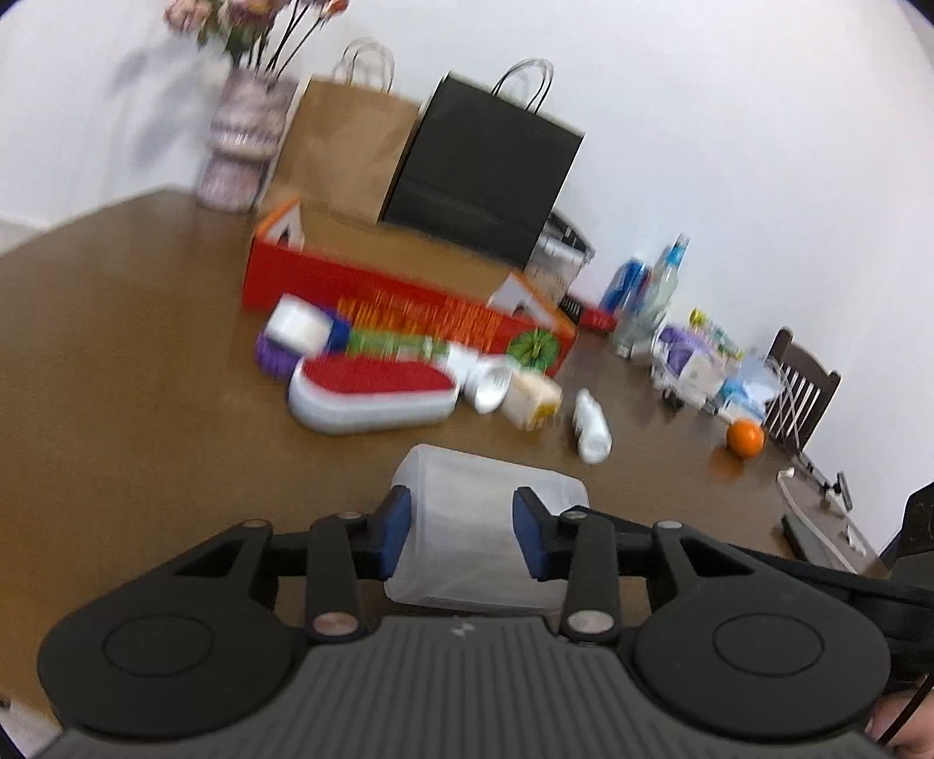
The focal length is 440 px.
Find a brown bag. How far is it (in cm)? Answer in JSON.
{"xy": [351, 146], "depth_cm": 62.9}
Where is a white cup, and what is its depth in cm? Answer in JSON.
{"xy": [491, 389], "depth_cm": 38.7}
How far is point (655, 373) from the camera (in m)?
0.74
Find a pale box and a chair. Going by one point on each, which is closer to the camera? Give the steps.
Pale box: pixel (533, 400), depth ≈ 37.9 cm
Chair: pixel (800, 386), depth ≈ 103.9 cm
Comparison: 37.9 < 103.9
Answer: pale box
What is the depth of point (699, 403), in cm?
70.9
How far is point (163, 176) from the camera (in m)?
0.63
